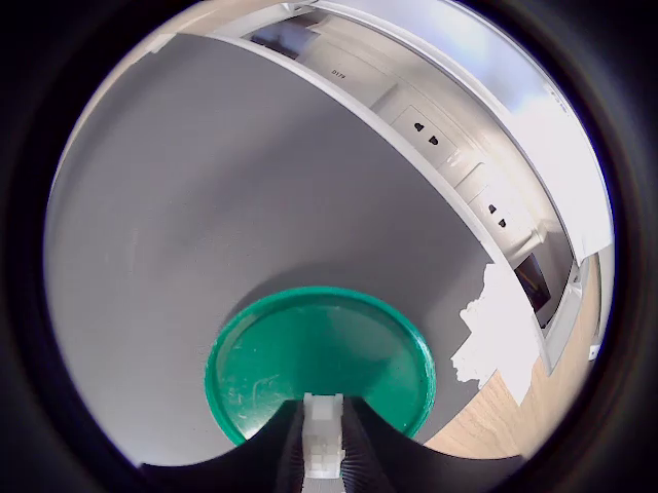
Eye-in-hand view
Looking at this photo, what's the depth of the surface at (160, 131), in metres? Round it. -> Approx. 0.09 metres.
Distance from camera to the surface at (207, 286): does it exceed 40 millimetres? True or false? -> True.
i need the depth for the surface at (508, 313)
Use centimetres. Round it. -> Approx. 10 centimetres.
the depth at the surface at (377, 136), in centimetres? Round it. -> Approx. 10 centimetres.
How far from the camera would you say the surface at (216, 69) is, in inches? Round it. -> Approx. 4 inches.
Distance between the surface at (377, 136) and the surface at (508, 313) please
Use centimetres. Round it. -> Approx. 9 centimetres.
